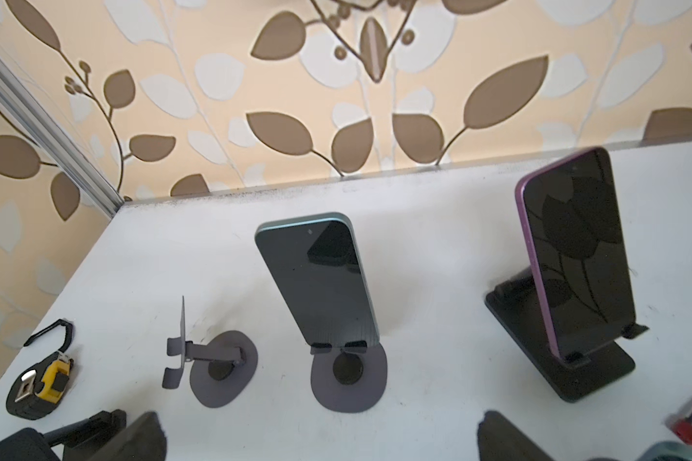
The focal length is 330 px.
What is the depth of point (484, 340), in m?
0.34
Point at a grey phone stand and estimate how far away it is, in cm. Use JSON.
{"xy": [223, 359], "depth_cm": 37.0}
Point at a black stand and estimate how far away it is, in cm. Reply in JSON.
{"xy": [512, 301], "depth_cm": 34.7}
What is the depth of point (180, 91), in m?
0.52
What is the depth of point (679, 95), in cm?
42.0
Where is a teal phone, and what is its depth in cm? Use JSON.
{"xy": [307, 248], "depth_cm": 23.3}
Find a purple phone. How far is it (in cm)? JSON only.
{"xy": [567, 199], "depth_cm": 23.4}
